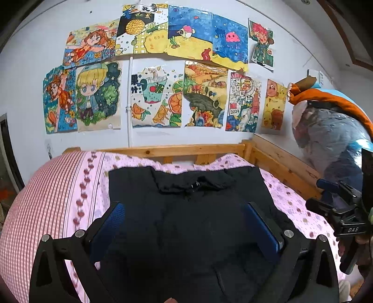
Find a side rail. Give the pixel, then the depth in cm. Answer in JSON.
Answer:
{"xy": [284, 168], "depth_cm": 62.2}

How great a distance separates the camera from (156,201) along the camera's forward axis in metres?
0.367

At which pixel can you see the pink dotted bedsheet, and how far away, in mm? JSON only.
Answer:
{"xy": [291, 200], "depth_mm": 410}

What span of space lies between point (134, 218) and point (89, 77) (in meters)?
0.700

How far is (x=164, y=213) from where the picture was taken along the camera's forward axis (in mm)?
340

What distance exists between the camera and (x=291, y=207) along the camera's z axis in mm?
384

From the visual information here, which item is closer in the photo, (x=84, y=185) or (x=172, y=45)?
(x=84, y=185)

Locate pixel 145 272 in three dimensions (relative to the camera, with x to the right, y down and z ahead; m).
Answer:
(-0.073, 0.205, 0.203)

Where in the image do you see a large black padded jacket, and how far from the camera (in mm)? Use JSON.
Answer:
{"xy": [186, 209], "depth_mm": 350}

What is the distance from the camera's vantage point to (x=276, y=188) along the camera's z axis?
48.1 cm

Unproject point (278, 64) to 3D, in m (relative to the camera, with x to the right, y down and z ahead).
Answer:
(0.716, -0.740, 0.725)

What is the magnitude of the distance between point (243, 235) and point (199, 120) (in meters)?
0.658

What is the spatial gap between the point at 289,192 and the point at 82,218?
0.684 m

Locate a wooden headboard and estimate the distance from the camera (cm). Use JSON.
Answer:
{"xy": [176, 149], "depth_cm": 76.2}

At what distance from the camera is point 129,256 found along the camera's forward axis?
0.228 metres

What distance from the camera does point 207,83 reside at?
701mm

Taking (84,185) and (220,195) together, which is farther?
(220,195)

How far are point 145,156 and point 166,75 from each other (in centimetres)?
43.6

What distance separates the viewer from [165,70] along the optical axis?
61.7cm

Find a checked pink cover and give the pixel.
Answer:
(40,198)

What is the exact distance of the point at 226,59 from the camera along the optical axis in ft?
2.122
